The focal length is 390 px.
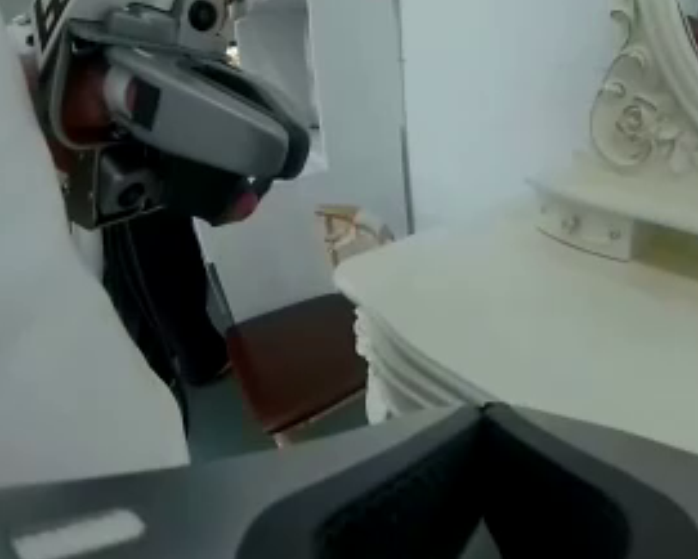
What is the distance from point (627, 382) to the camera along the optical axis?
0.309m

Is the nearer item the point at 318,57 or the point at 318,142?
the point at 318,57

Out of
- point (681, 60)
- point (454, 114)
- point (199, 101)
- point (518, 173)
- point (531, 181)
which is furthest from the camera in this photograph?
point (454, 114)

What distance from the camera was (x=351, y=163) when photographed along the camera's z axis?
114.0 cm

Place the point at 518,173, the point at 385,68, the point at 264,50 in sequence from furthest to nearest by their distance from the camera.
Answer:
the point at 264,50
the point at 385,68
the point at 518,173

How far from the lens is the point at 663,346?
32.6 centimetres

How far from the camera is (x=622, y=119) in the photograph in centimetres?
46.9

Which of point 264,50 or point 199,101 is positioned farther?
point 264,50

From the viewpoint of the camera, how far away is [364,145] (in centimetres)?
113.5

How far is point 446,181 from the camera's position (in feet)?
3.446

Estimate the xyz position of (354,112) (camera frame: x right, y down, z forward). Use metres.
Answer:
(-0.004, -0.476, 1.081)

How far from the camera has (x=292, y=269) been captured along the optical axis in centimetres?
118.8

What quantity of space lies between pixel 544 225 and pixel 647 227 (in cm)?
16.9

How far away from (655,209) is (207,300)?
1.381m

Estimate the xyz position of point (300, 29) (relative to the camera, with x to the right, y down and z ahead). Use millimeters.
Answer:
(-264, -1019, 1494)

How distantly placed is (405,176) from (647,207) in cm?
88.8

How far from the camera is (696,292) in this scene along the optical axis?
0.372m

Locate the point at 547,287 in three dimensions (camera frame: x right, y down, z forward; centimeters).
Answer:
(25.4, 1.5, 46.2)

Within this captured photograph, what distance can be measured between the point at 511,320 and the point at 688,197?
0.335 metres

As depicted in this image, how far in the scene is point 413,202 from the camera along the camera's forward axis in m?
1.262

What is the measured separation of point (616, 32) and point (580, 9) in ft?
0.399

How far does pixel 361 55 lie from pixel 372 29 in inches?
3.27

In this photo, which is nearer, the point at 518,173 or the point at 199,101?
the point at 199,101
